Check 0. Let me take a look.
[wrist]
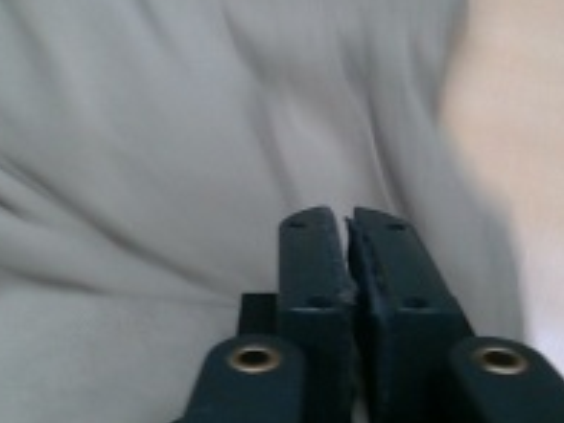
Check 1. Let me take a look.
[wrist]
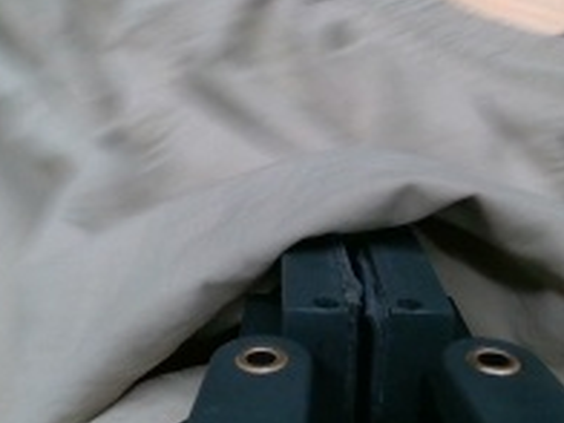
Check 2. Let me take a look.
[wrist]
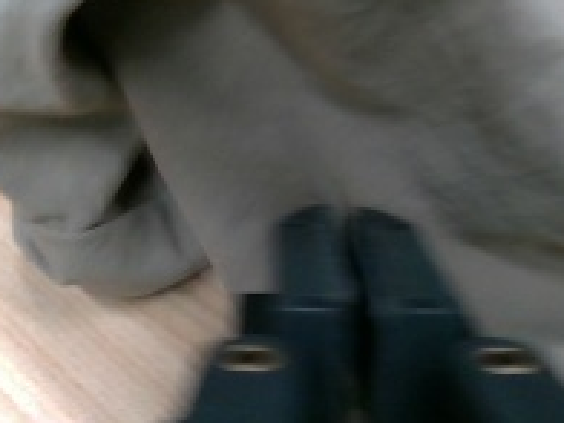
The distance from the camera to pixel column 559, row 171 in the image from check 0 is 17.6 centimetres.
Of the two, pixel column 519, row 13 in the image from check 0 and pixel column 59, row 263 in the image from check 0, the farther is pixel column 519, row 13 in the image from check 0.
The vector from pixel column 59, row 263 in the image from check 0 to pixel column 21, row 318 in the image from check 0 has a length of 1.7 centimetres.
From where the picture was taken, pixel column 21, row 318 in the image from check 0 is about 16.7 centimetres away.
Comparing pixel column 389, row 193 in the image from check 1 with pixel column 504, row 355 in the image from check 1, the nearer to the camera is pixel column 504, row 355 in the image from check 1.
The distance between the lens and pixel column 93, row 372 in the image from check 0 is 15.5 centimetres.
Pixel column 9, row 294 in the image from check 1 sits 24.3 centimetres from the camera.
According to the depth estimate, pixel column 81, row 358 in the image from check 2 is 11.2 centimetres from the camera.
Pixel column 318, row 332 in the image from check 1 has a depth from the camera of 8.2 centimetres.
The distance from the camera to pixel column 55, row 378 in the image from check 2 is 11.0 centimetres.
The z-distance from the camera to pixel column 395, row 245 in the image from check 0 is 10.1 centimetres.
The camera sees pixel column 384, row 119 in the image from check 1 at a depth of 27.0 centimetres.
